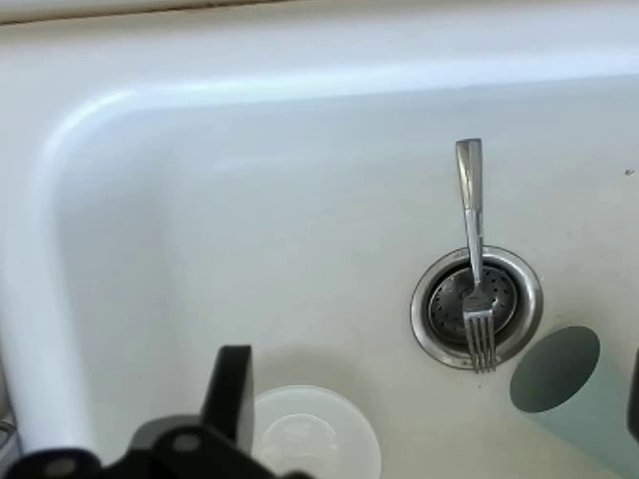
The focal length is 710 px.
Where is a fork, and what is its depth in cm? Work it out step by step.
Position in the image: (479, 300)
Opposite edges: (471, 138), (480, 372)
Size in the image = √((480 - 471)² + (372 - 138)²) = 234 px
True size ≈ 19.8 cm
Distance = focal length · true size / size in the image = 710 · 19.8 / 234 = 60.1 cm
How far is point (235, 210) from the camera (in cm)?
55.5
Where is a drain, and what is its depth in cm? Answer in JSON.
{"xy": [509, 276], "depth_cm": 58.2}
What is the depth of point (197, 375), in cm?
60.3
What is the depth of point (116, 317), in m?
0.50
